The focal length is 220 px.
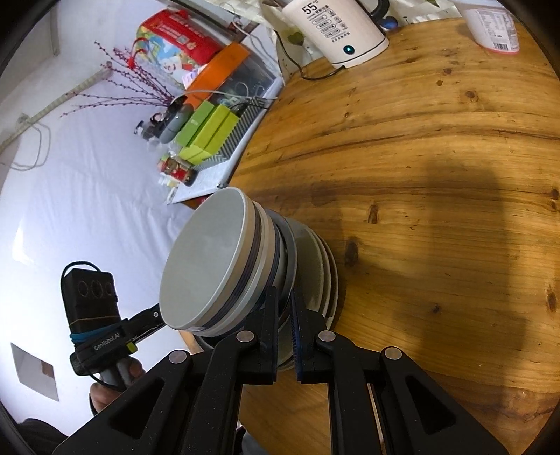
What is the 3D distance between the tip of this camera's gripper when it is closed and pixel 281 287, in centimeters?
0.6

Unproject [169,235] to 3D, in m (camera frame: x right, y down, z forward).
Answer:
(-0.610, -0.012, 1.084)

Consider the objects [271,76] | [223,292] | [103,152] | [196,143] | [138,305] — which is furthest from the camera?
[138,305]

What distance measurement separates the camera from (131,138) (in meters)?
0.855

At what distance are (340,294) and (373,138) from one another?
0.554ft

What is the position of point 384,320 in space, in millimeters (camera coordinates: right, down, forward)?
(74, 59, 132)

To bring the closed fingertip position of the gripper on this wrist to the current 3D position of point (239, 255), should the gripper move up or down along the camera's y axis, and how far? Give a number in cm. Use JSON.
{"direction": "up", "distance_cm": 2.7}

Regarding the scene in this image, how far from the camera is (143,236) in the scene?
3.254ft

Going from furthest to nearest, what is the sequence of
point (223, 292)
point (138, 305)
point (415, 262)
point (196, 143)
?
1. point (138, 305)
2. point (196, 143)
3. point (415, 262)
4. point (223, 292)

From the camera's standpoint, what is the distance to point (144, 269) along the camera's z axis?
1.014m

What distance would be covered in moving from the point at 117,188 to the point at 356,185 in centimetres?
115.8

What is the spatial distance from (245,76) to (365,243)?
0.691 metres

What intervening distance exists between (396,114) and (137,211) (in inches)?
46.09

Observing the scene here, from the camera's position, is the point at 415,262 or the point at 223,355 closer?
the point at 223,355

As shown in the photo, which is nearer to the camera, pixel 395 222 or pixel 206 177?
pixel 395 222

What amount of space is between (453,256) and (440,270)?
14mm

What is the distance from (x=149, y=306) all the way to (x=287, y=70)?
4.290ft

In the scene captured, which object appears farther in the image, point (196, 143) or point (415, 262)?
point (196, 143)

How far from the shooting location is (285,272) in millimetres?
136

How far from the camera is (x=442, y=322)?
101 mm

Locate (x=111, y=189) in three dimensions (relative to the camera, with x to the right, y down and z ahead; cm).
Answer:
(-87.6, -24.8, 84.9)

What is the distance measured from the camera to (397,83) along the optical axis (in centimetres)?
20.2

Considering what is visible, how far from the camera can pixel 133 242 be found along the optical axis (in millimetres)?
961

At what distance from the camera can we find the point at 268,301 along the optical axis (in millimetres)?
102

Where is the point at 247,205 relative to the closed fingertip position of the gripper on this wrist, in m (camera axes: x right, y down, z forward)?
(-0.021, -0.056, 0.002)

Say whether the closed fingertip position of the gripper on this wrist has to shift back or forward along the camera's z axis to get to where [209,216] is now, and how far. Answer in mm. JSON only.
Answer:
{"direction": "forward", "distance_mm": 46}

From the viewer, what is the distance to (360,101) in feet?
0.798
